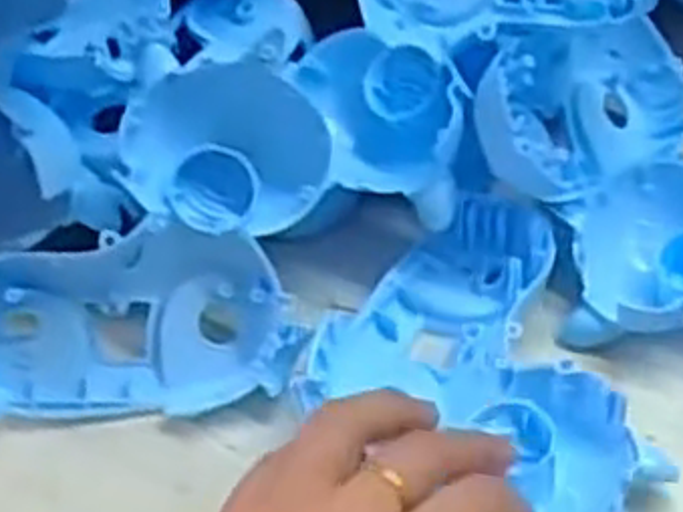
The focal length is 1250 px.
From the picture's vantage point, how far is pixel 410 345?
1.540ft

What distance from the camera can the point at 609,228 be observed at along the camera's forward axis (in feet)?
1.553

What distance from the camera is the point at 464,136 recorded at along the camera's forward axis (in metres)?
0.467

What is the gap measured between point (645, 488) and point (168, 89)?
221 mm

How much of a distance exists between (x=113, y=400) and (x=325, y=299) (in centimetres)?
8.8

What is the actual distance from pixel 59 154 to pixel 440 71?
14.0 cm

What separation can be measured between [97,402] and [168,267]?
55mm

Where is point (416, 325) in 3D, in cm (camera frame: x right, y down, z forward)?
(2.8, 2.6, 47.5)

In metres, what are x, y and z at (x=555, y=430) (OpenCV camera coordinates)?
(0.072, 0.059, 0.417)

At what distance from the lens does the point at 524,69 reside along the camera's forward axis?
0.452 meters

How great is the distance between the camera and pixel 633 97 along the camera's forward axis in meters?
0.519

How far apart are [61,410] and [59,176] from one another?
0.277ft

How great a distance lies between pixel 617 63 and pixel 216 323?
0.197 m

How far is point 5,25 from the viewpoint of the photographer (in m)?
0.465

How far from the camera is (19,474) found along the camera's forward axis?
18.09 inches

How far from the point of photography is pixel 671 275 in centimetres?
47.3

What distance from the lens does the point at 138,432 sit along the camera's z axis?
0.463 metres

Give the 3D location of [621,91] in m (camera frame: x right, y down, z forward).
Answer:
(0.117, -0.069, 0.518)
